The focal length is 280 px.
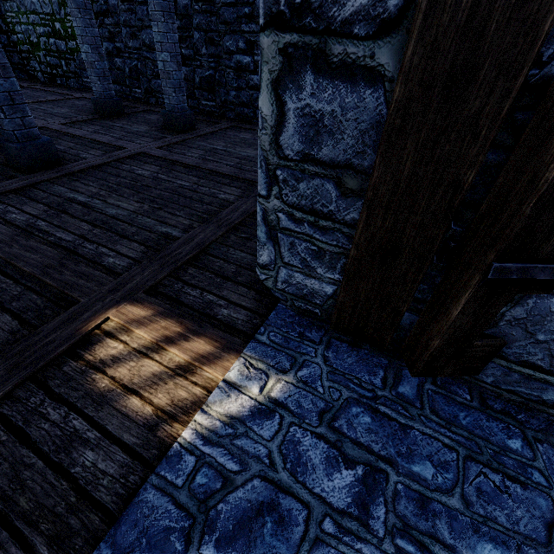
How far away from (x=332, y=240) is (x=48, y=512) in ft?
6.35

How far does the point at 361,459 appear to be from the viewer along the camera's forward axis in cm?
146

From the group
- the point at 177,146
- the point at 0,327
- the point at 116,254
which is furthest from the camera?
the point at 177,146

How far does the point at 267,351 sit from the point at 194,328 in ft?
1.92

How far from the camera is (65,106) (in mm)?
7969

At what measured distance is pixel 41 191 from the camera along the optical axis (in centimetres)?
374

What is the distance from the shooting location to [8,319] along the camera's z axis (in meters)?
2.08

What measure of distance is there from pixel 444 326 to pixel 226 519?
4.52 feet

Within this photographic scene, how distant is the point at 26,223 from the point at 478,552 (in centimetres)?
452

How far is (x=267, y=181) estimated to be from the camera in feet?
5.50

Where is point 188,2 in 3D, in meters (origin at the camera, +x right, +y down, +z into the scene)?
(-2.23, -6.90, 6.96)

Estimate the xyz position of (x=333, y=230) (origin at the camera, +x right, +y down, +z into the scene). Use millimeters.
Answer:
(335, -273, 1635)

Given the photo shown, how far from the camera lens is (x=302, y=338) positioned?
2.05 metres

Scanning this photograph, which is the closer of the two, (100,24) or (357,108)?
(357,108)

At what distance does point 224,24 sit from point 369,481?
9192 millimetres

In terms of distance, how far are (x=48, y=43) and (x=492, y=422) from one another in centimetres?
1612

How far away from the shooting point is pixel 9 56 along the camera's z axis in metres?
11.4

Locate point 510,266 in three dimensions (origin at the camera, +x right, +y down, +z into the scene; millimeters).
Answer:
(962, -45, 1143)

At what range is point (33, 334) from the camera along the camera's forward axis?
76.8 inches

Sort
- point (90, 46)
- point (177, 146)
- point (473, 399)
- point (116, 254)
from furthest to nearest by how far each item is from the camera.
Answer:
point (90, 46)
point (177, 146)
point (116, 254)
point (473, 399)

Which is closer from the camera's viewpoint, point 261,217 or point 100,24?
point 261,217

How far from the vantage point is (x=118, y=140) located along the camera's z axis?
5.62m

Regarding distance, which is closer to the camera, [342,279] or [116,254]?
[342,279]
